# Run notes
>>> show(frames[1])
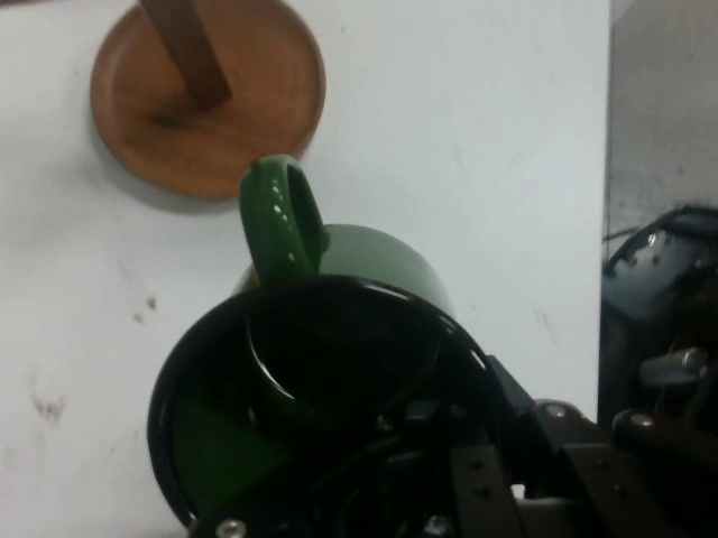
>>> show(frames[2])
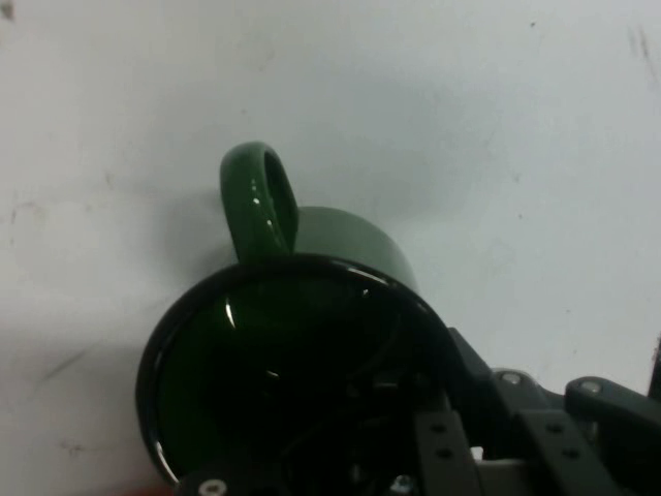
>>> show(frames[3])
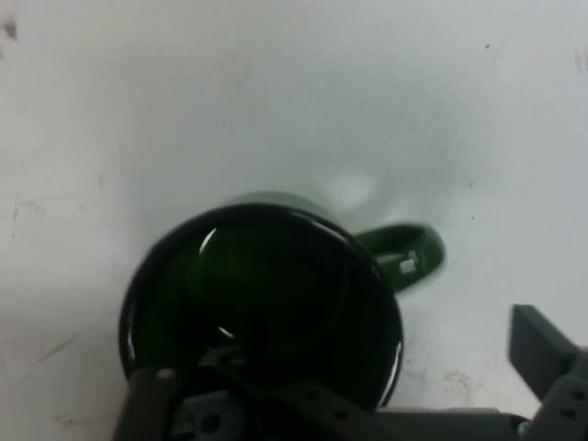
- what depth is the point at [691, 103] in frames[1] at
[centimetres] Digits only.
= 111.2
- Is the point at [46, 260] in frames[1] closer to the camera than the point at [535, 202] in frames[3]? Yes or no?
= no
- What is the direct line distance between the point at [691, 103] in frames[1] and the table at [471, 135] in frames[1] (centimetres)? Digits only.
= 84.3
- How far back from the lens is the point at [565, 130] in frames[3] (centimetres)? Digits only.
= 23.4
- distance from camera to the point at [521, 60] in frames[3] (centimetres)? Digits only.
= 22.9
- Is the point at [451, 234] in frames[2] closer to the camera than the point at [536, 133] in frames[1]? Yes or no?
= yes
